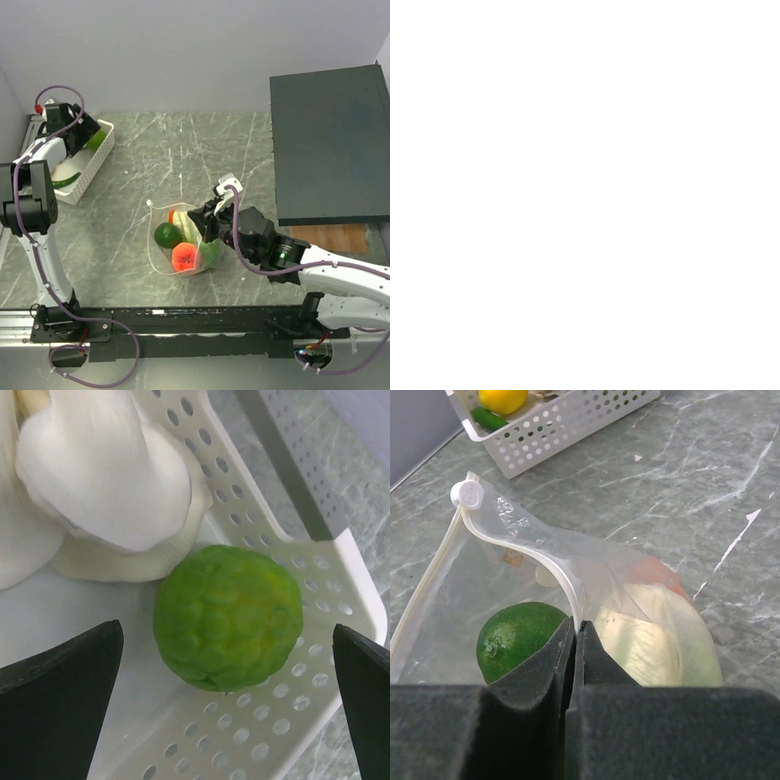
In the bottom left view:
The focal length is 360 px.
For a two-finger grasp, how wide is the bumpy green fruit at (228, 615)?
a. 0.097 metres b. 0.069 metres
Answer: b.
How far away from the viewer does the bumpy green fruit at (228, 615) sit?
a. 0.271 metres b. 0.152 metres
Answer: b.
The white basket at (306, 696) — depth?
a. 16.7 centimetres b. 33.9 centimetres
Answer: a.
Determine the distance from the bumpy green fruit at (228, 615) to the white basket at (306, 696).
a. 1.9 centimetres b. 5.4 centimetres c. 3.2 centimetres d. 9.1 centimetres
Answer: b.
